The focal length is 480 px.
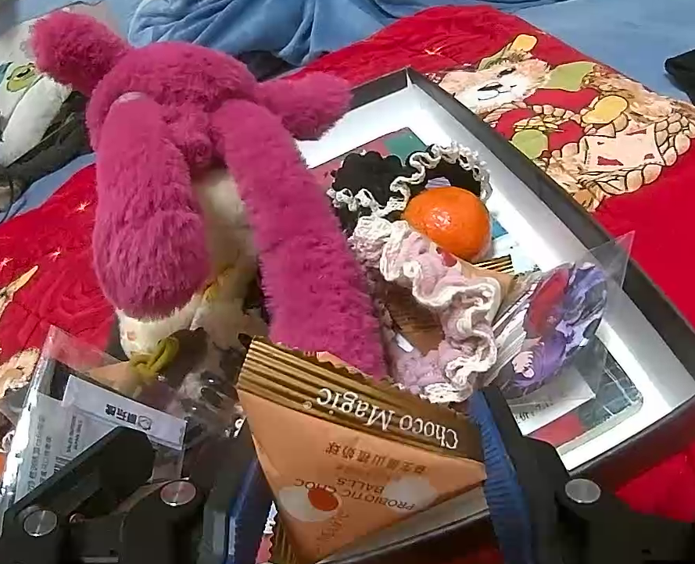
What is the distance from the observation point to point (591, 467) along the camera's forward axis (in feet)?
0.329

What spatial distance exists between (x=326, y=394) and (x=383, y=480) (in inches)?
0.86

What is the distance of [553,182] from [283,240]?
110mm

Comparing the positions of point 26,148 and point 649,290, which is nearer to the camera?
point 649,290

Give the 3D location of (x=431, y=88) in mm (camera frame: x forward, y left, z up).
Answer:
(303, -56, 131)

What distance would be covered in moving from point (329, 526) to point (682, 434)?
99mm

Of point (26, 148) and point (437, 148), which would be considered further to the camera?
point (26, 148)

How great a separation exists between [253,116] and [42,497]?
0.475 ft

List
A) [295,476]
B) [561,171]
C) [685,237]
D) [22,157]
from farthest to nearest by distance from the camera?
[22,157] → [561,171] → [685,237] → [295,476]

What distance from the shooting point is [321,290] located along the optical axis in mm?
137

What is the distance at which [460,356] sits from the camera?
135 mm

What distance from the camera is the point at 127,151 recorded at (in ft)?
0.457

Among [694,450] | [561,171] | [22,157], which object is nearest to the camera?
[694,450]

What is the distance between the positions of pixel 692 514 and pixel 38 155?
1.103 m

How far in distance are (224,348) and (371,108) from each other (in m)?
0.241

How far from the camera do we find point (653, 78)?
31.1 centimetres

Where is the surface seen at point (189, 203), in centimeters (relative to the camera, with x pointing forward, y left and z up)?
(13.8, 4.8, 2.3)

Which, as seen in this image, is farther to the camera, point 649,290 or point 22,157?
point 22,157

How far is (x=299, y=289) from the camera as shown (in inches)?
5.44

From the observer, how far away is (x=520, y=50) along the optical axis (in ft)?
1.275

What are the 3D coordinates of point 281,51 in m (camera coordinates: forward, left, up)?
(0.672, 0.105, 0.350)

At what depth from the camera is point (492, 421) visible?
100mm

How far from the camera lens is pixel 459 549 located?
11.6 cm
